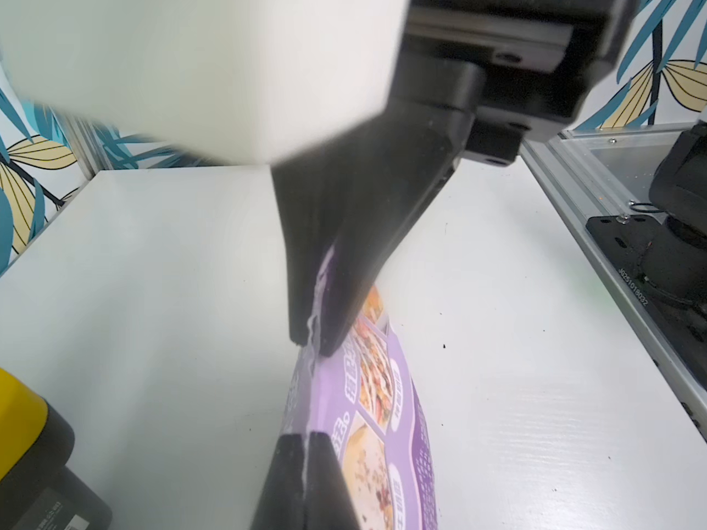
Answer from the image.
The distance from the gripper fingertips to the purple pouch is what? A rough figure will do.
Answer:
0.03 m
